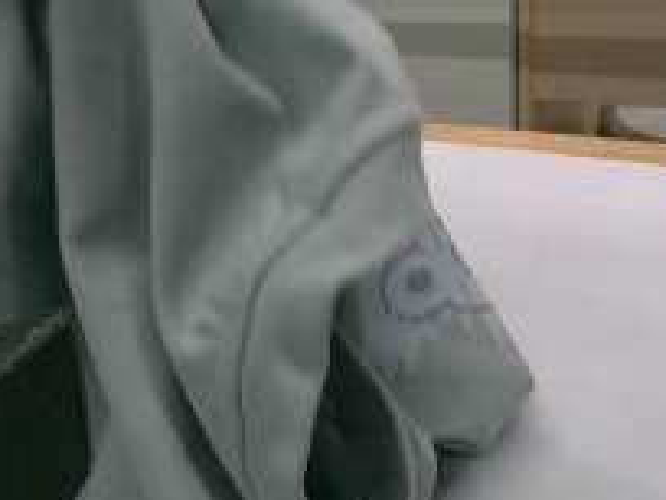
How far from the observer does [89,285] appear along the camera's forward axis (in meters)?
0.161

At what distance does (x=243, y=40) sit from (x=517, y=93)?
1522 millimetres

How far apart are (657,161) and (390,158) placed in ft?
1.317

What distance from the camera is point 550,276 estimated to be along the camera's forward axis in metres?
0.334

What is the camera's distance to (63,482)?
0.086 metres

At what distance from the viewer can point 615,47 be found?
1426mm

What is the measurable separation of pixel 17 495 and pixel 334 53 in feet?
0.357

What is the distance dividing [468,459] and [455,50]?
1507 millimetres

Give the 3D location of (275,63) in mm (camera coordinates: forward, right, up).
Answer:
(158, -12, 40)

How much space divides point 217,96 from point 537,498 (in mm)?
155

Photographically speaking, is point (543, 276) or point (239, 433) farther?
point (543, 276)

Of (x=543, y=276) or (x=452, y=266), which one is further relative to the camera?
(x=543, y=276)

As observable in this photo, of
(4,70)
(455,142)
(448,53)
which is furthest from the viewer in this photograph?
(448,53)

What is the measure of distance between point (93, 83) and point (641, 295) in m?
0.250

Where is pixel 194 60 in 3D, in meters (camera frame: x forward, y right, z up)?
(0.150, -0.028, 0.039)

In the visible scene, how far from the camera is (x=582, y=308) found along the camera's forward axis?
307 mm

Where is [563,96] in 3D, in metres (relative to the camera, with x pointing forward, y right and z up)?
(1.529, 0.498, 0.330)

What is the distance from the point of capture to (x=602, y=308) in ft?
1.000

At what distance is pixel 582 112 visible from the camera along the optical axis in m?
1.617

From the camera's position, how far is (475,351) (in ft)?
0.712

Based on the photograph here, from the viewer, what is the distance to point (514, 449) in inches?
9.32

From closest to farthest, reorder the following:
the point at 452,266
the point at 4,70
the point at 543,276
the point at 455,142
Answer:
1. the point at 4,70
2. the point at 452,266
3. the point at 543,276
4. the point at 455,142

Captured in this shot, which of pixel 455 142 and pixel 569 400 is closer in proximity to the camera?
pixel 569 400
